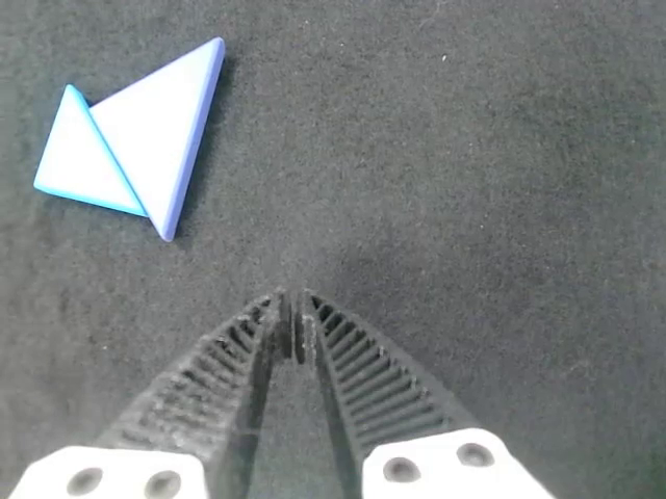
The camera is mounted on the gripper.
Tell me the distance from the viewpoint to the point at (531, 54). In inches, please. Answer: 6.6 in.
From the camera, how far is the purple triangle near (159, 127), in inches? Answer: 5.9 in.
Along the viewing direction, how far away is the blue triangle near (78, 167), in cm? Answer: 14.6 cm.
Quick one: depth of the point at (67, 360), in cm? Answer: 14.7 cm.
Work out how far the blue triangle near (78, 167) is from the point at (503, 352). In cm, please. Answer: 14.7 cm.
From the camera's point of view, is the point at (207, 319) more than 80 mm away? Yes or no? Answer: Yes.
